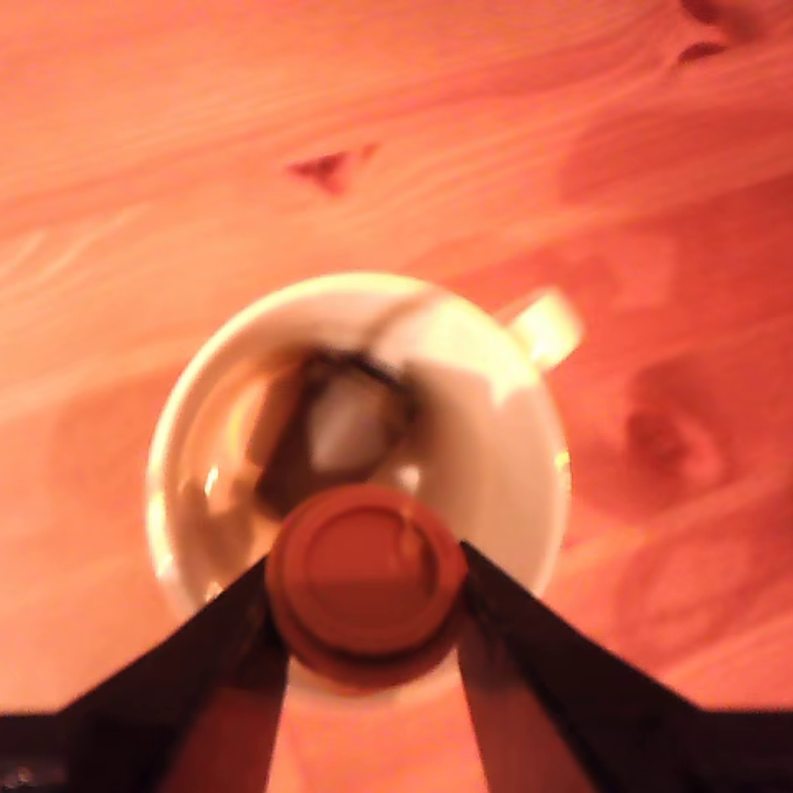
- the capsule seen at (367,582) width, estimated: 28 mm
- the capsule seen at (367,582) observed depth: 105 mm
